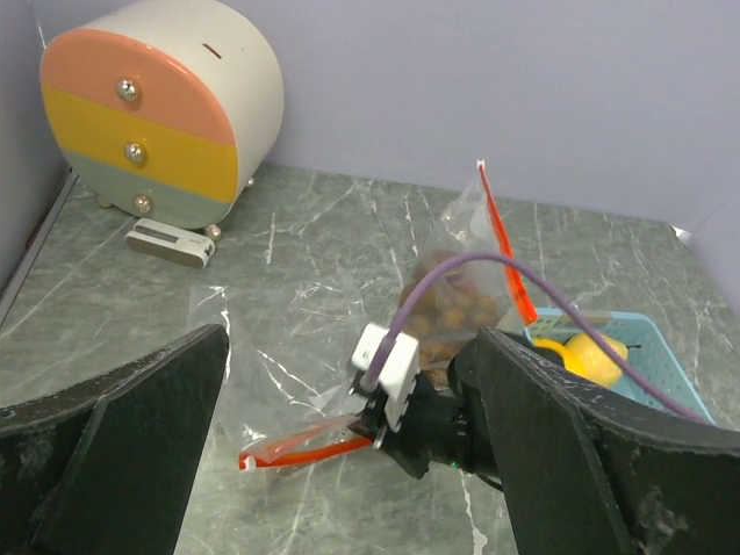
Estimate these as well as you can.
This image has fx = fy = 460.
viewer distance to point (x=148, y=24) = 459 millimetres
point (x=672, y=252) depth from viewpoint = 898 millimetres
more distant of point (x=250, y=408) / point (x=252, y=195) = point (x=252, y=195)
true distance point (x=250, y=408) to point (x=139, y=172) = 308 millimetres
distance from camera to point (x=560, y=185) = 861 millimetres
